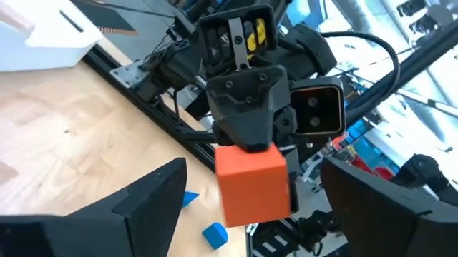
1. How far away from the fingertips is the orange block at (252,173)? No need to be exact.
9 mm
